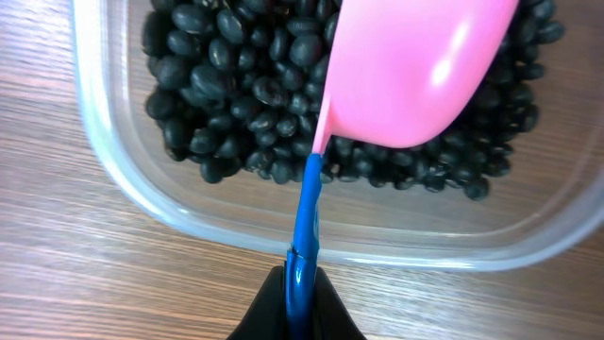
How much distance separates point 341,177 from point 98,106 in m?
0.090

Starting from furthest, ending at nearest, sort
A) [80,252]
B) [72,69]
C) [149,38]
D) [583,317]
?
[583,317], [80,252], [72,69], [149,38]

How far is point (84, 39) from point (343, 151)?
9.2 centimetres

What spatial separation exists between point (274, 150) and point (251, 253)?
0.087 m

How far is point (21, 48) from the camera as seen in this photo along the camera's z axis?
14.0cm

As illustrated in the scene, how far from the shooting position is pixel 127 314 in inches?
7.36

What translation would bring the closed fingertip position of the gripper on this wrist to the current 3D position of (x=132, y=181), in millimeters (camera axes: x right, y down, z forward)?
(-46, -31, -10)

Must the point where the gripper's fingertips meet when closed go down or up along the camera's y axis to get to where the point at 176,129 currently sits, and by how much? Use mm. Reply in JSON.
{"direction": "up", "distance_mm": 47}

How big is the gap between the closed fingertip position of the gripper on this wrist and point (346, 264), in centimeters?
9.5

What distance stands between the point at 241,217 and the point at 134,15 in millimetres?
110

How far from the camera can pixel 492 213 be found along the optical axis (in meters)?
0.177

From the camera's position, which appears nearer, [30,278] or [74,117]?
[74,117]

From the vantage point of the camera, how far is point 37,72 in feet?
0.470

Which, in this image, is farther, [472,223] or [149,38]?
[472,223]

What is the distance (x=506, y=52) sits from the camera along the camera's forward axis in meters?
0.114

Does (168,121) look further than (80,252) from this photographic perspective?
No

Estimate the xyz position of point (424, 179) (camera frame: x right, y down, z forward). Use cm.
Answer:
(5.4, 0.5, 13.1)

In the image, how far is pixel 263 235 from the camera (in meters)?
0.174

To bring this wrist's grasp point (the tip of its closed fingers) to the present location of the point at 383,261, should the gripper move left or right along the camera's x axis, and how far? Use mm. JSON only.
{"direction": "right", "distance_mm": 51}

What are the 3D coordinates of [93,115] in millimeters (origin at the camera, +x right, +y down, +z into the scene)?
(-54, -14, 80)

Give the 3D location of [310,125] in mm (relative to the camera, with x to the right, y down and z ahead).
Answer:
(4, -16, 111)

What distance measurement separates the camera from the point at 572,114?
161 millimetres

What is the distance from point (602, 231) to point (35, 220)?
32.9cm

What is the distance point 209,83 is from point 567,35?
173 millimetres

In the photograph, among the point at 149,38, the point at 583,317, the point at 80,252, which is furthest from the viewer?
the point at 583,317

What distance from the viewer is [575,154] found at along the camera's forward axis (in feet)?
0.550

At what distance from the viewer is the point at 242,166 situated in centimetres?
11.2
